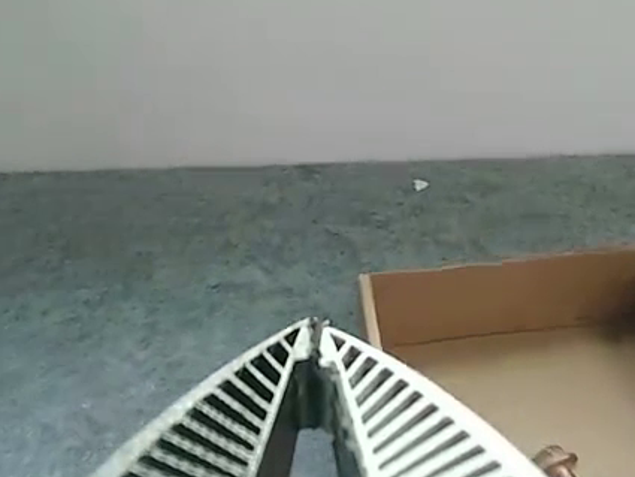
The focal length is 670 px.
**Question:** Depth estimate for the spot at <422, 319>, please. Measure in cm.
**Answer:** 32.7 centimetres

**Question:** camera to the spot at <150, 349> distance pls
Measure in cm.
**Answer:** 35.6 centimetres

**Question:** is the spot at <24, 234> closer than 33 centimetres to the camera
**Answer:** nope

**Question:** Report the depth value at the spot at <474, 169>. Measure in cm.
**Answer:** 45.9 centimetres

**Question:** Checking: how far is the spot at <546, 444> from my camera right now (cm)?
**Answer:** 28.8 centimetres

**Question:** Could you estimate how far the spot at <15, 120> is from the camera (cm)?
**Answer:** 46.8 centimetres

**Question:** At what distance from the camera does the spot at <64, 56> appear (cm)?
**Answer:** 43.7 centimetres

